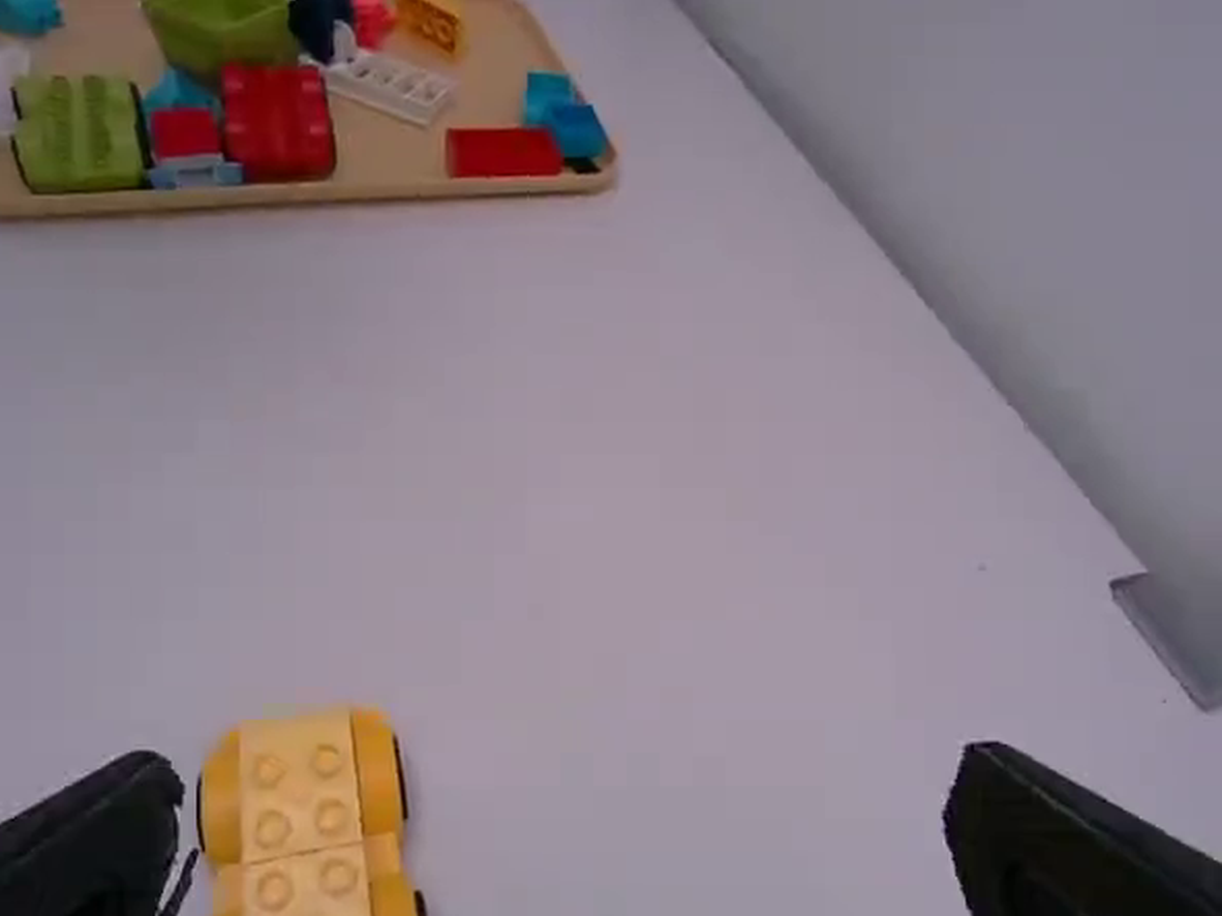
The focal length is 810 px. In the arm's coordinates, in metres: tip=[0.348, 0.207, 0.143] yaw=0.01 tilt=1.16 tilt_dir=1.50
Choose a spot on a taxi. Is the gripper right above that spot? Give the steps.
Taxi: at (300, 819)
Where the gripper would land: below the image
Gap right in the image ≈ -0.053 m
Gap up in the image ≈ 0.042 m
Image right, in the arm's axes = (cos(yaw), sin(yaw)) = (cos(0.01), sin(0.01)) = (1.000, 0.010)
Image up, in the arm's axes = (-sin(yaw), cos(yaw)) = (-0.010, 1.000)
Move = gap right · image right + gap up · image up = -0.053 · (1.000, 0.010) + 0.042 · (-0.010, 1.000) = (-0.053, 0.041) m
Goal = tip + move = (0.348, 0.207) + (-0.053, 0.041) = (0.295, 0.248) m
Distance to move = √((-0.053)² + 0.041²) = 0.067 m
Lined up (within 0.02 m)? 0.067 ≥ 0.02, so no
